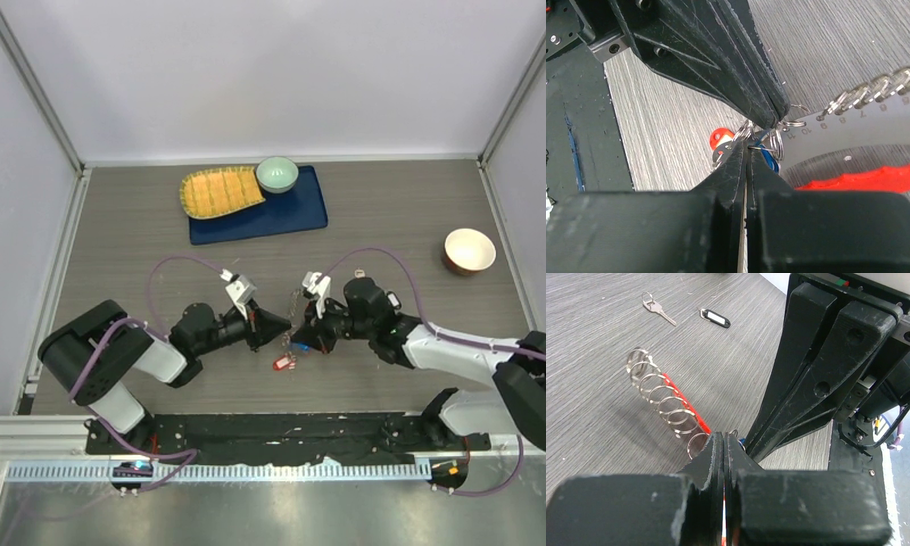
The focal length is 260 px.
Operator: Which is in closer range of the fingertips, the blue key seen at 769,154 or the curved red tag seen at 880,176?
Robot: the blue key
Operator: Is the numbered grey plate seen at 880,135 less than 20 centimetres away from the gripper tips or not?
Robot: yes
